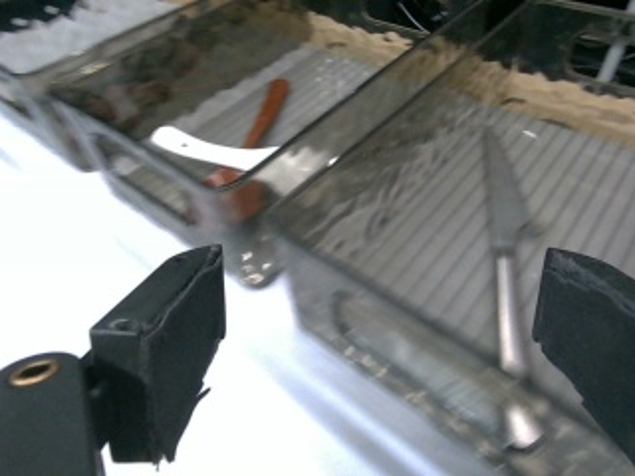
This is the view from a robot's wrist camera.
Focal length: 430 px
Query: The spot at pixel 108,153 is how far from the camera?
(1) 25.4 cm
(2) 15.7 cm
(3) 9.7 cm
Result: (1)
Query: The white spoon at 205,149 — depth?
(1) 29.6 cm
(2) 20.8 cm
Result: (1)
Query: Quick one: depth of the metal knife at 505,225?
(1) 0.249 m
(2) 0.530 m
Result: (1)
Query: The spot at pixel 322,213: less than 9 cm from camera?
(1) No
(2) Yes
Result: (1)
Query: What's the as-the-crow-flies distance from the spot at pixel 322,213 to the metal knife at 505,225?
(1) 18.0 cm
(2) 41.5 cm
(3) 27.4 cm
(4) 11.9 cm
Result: (4)
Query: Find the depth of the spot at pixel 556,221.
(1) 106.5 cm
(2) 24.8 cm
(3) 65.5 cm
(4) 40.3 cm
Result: (2)
